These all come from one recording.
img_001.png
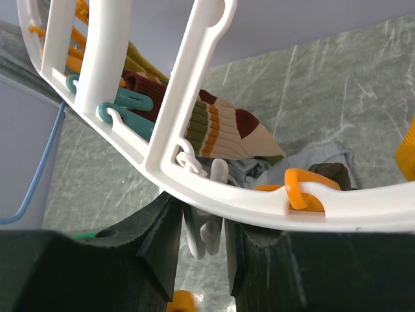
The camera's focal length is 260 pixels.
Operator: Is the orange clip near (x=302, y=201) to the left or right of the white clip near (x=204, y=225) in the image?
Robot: right
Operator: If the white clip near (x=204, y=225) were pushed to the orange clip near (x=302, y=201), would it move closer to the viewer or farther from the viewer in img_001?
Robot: closer
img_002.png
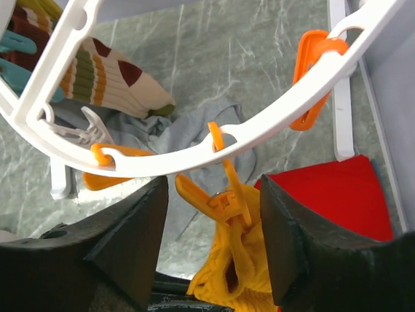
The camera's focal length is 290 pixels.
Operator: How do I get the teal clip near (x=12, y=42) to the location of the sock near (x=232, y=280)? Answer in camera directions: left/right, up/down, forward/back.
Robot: 0.189 m right / 0.174 m down / 0.068 m back
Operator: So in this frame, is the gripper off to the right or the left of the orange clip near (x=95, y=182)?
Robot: right
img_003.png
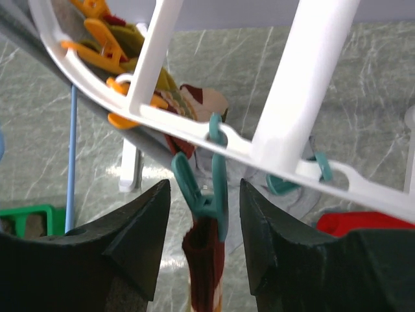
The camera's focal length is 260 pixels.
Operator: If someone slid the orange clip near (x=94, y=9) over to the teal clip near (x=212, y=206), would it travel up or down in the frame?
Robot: down
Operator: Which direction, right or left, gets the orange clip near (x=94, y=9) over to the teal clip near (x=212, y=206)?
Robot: right
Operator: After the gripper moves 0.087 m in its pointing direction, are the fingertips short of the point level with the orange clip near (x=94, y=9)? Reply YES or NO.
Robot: YES
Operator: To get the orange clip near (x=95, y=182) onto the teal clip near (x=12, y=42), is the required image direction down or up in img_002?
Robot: up
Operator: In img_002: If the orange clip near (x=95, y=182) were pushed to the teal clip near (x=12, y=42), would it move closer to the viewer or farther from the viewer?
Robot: farther
